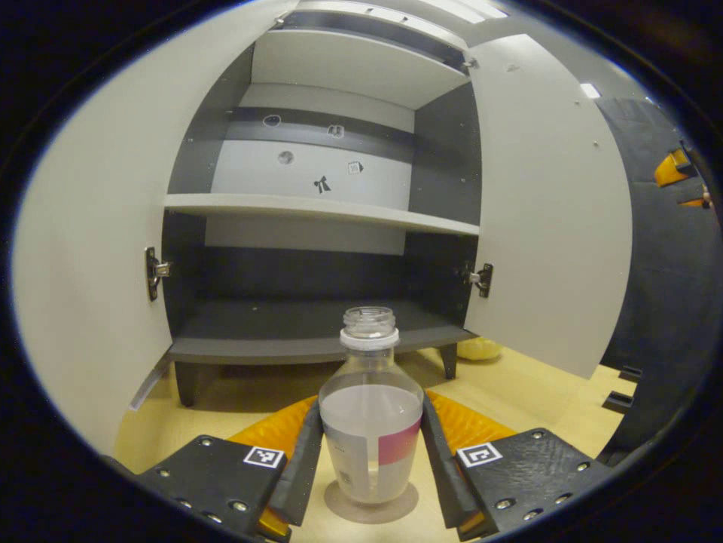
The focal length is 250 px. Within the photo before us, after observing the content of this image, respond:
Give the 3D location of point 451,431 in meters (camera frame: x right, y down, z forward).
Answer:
(0.044, 0.089, 0.087)

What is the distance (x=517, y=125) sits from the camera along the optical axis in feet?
0.931

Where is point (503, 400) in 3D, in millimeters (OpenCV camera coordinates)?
(269, 275, 335)

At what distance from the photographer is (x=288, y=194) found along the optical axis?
53.0 centimetres

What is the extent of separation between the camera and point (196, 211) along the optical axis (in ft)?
0.930

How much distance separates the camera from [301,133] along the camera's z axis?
19.68 inches

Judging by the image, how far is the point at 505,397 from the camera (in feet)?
1.122

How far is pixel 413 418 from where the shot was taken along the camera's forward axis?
10.5 centimetres

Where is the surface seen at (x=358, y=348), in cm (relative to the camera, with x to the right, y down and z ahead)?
(-0.1, 4.3, 11.3)

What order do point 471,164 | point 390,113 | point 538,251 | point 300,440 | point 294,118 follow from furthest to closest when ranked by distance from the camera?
point 390,113, point 294,118, point 471,164, point 538,251, point 300,440

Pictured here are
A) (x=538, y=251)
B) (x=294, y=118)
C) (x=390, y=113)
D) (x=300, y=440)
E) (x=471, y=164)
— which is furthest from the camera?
(x=390, y=113)

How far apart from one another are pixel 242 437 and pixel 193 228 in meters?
0.410

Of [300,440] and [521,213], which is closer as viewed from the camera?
[300,440]

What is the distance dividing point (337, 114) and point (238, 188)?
13.65 inches

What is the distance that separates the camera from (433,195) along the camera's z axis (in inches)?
21.37

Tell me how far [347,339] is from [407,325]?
12.66 inches

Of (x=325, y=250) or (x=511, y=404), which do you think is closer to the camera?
(x=511, y=404)

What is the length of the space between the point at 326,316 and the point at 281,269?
17.7cm

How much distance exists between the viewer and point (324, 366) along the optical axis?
0.432 metres

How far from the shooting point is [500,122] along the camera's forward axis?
1.044ft

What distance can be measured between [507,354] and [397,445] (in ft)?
1.846

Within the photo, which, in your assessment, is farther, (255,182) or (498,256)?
(255,182)

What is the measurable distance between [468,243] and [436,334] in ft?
0.669
